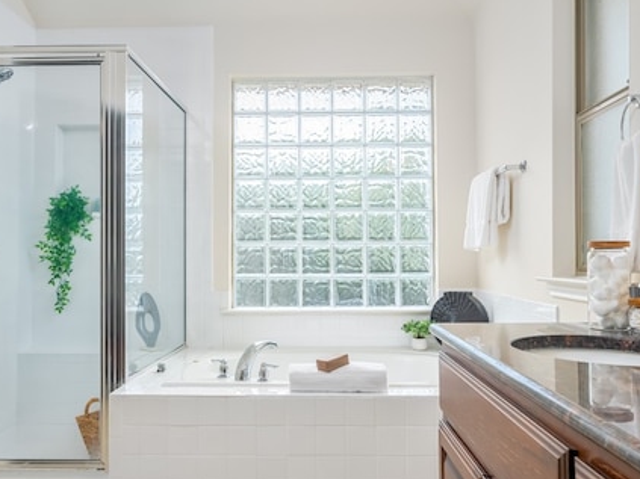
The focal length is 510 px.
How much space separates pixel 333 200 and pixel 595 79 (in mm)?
1701

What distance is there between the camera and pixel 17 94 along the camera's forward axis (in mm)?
2814

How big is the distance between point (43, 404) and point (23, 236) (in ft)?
2.83

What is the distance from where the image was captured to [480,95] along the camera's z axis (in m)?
3.03

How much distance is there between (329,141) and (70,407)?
2083mm

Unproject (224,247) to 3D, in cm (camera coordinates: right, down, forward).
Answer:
(-58, 5, 324)

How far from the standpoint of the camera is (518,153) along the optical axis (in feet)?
7.94

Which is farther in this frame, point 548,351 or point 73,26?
point 73,26

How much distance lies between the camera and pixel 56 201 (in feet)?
8.83

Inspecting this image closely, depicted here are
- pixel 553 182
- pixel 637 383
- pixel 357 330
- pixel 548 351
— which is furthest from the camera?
pixel 357 330

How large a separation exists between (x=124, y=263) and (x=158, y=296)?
1.56ft

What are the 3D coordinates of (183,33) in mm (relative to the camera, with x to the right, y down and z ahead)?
(-827, -1264, 3306)

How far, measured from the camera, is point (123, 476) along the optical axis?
207 cm

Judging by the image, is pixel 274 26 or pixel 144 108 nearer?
pixel 144 108

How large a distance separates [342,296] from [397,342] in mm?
450

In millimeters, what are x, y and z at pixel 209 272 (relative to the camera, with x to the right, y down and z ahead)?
(-673, 210, 3221)

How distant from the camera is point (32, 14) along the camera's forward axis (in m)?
3.32

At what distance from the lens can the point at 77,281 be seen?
2.61 m

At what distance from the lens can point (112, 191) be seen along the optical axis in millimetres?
2364

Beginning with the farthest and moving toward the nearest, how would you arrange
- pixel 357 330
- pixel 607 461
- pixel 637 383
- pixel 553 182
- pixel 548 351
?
1. pixel 357 330
2. pixel 553 182
3. pixel 548 351
4. pixel 637 383
5. pixel 607 461

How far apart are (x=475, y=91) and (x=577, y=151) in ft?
4.02

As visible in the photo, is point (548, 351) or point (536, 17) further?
point (536, 17)

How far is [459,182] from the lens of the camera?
314cm
